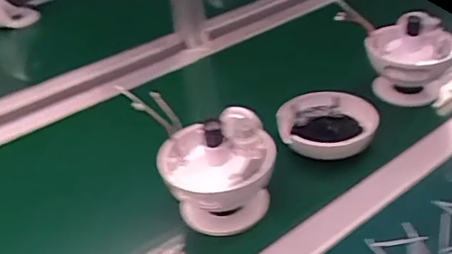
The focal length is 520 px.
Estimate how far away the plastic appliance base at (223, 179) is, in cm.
56.1
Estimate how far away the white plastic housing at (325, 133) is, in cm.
67.0
